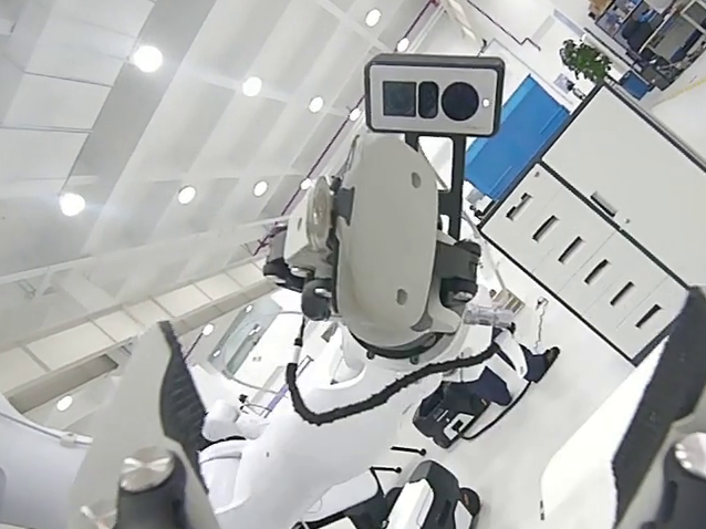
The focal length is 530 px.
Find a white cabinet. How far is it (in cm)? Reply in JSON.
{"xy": [618, 241], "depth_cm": 214.9}
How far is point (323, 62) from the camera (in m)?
5.54
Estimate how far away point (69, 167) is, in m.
3.85
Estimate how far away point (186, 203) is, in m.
5.38
